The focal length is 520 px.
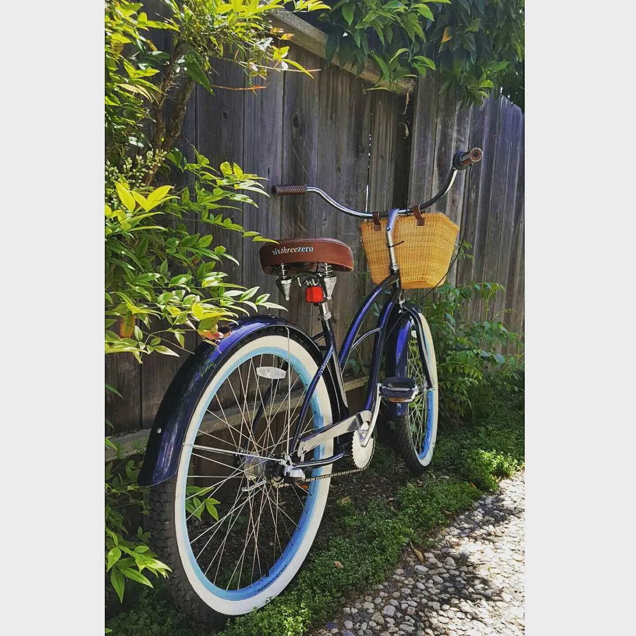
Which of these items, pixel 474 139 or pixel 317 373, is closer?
pixel 317 373

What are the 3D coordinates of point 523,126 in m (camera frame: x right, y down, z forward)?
(1.17, -1.09, 2.96)

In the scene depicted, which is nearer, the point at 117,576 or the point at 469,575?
the point at 117,576

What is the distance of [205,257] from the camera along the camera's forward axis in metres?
1.62

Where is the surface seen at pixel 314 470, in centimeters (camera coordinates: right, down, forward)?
(-1, 44, 150)

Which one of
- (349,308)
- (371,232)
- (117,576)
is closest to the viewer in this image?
(117,576)

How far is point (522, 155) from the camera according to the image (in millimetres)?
3090

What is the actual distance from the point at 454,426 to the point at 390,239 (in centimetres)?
121

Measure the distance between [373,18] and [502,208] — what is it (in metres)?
1.68

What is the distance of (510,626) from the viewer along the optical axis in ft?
4.50

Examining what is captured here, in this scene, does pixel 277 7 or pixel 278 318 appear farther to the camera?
pixel 278 318

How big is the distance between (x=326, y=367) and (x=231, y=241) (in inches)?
21.3

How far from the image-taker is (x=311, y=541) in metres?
1.51

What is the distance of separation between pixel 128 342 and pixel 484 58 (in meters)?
2.15

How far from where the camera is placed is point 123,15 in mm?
907

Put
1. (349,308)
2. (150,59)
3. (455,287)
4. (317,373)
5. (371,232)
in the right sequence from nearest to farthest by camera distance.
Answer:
(150,59), (317,373), (371,232), (349,308), (455,287)

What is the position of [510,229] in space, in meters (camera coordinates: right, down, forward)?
(1.21, -0.55, 3.27)

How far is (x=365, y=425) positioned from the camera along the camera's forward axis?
1.62 meters

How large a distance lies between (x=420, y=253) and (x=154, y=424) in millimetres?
1133

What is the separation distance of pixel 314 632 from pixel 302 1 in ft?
5.03

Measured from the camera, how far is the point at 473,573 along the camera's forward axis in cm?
158

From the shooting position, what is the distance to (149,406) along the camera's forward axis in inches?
59.2

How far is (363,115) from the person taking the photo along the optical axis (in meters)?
2.20
